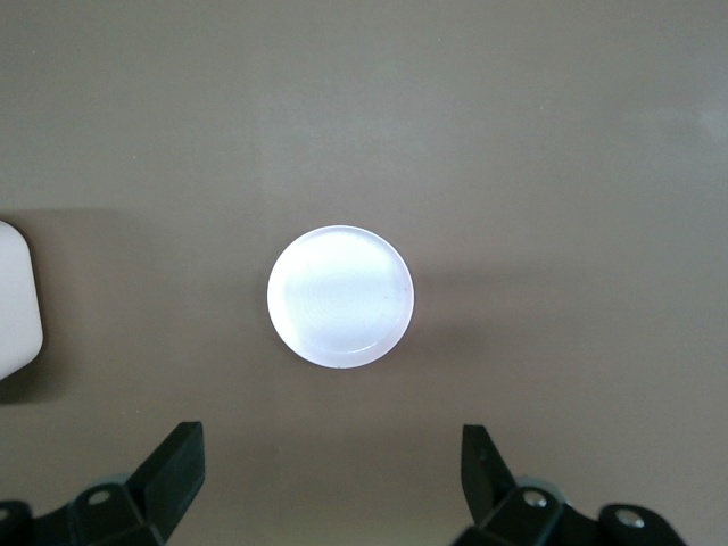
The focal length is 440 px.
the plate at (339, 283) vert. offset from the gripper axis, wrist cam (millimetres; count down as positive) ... -1
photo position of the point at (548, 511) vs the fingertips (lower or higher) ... lower
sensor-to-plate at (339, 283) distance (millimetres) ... 570
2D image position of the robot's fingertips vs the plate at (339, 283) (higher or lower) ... lower
